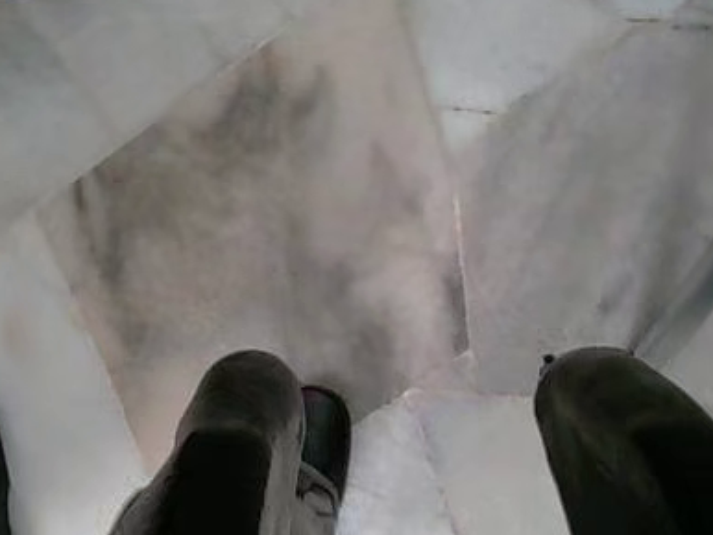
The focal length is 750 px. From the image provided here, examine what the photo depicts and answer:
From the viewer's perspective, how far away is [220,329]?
0.630m

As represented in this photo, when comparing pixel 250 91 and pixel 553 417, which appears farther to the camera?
pixel 250 91

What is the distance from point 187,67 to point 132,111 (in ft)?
0.202

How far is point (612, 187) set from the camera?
0.634 meters

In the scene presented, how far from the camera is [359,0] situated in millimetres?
648

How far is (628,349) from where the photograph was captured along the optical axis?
0.624 meters

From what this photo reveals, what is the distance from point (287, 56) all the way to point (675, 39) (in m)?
0.321

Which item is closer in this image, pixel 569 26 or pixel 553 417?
pixel 553 417

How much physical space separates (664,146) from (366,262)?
0.857 ft

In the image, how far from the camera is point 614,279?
24.72 inches

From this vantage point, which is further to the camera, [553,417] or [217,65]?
[217,65]

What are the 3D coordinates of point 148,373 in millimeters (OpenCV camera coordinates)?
(-180, 92, 627)

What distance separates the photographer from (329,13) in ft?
2.123

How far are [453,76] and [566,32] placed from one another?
0.325 ft

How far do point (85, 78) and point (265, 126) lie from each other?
16.5 centimetres

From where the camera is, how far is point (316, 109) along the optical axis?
641mm

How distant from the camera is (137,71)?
2.117ft

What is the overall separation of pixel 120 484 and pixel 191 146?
0.300 meters

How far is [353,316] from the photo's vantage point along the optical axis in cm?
62.9

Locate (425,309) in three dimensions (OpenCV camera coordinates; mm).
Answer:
(57, 35, 628)

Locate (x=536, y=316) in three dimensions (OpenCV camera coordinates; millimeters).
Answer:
(148, 41, 626)
